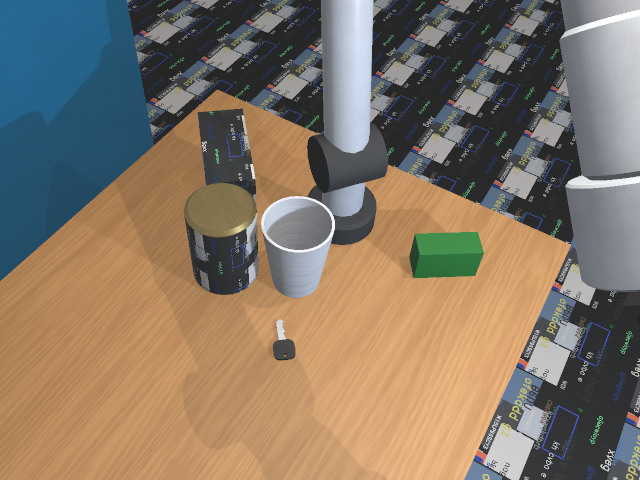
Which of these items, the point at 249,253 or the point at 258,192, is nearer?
the point at 249,253

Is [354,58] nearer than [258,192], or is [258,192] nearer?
[354,58]

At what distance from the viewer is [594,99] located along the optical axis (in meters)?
0.337

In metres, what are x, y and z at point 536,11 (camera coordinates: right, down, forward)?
(0.727, -0.768, 2.273)

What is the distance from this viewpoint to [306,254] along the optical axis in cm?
68.1

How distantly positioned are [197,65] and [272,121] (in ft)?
3.758

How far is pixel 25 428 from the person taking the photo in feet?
2.123

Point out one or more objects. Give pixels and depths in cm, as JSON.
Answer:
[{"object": "cup", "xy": [297, 233], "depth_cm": 75.8}, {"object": "box", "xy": [226, 149], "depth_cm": 79.7}]

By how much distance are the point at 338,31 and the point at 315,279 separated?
26.2cm

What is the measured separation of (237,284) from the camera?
29.19 inches

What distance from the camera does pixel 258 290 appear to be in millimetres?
762

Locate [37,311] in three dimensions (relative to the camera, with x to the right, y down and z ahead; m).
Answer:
(-0.305, 0.077, 0.730)

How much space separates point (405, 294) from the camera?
769mm

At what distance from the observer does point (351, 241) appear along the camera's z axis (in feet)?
2.634

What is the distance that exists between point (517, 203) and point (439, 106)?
39.9cm

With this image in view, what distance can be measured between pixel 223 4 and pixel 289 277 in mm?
1711

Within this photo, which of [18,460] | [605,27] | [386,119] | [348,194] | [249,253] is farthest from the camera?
[386,119]

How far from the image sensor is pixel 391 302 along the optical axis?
0.761 metres
